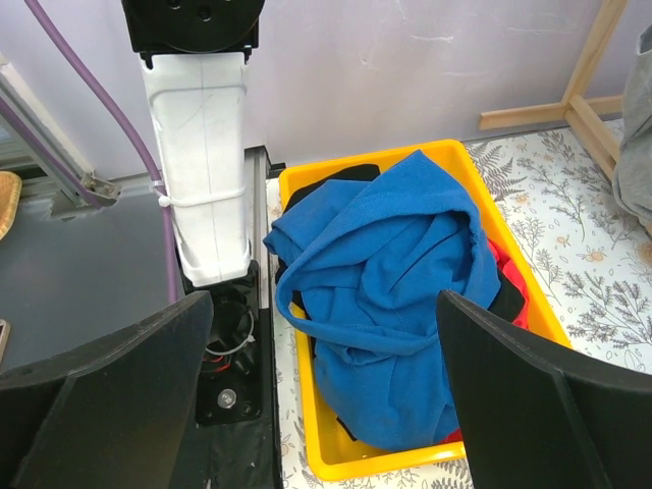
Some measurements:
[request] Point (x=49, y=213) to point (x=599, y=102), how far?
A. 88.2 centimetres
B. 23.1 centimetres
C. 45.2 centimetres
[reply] A.
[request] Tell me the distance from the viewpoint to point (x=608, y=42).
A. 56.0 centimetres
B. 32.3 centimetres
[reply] A.
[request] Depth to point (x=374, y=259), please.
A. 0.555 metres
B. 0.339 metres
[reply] B.
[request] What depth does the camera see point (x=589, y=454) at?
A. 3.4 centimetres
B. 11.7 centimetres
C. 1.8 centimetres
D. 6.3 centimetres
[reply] D.
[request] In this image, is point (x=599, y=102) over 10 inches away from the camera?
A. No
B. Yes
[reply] B.
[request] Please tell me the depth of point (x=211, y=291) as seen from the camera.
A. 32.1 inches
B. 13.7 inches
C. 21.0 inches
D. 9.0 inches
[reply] B.
